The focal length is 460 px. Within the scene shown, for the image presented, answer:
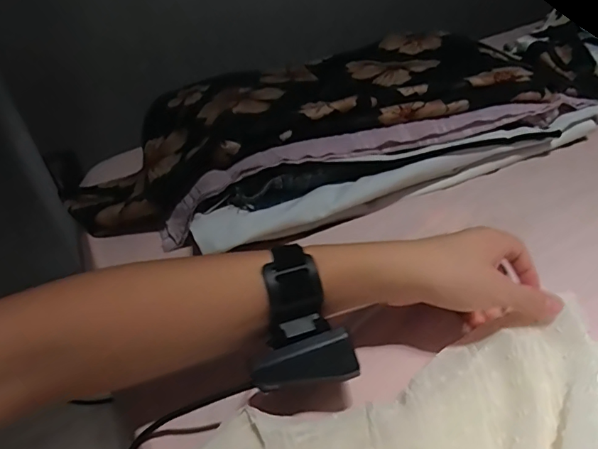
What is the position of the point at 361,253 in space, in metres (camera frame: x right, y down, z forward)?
(0.042, 0.020, 0.317)

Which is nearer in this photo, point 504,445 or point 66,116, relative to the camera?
point 504,445

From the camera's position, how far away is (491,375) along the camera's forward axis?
338 mm

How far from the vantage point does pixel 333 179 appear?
51.9 cm

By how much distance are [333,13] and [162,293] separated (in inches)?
47.78

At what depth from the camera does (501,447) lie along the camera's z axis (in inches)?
11.70

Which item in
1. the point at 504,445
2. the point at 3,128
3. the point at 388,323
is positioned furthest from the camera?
the point at 3,128

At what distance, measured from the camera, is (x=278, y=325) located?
31.2 cm

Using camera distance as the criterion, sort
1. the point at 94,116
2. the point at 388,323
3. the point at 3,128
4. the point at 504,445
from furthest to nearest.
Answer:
the point at 94,116 → the point at 3,128 → the point at 388,323 → the point at 504,445

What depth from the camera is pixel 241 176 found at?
0.484 m

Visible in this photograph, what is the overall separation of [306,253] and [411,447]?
5.36 inches

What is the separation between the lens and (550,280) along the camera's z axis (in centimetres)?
41.4

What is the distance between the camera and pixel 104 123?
108.6cm

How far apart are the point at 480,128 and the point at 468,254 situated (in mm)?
268

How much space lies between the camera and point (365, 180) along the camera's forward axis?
52.0 centimetres

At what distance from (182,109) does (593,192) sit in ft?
1.670

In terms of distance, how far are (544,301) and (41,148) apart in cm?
104.0

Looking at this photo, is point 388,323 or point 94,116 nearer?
point 388,323

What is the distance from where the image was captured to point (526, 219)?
0.484 m

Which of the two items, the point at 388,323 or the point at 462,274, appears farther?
the point at 388,323

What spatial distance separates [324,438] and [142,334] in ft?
0.440

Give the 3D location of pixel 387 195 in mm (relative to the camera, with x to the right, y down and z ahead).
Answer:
(101, -34, 532)

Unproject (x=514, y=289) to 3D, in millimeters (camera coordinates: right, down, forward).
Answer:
(156, 47, 335)
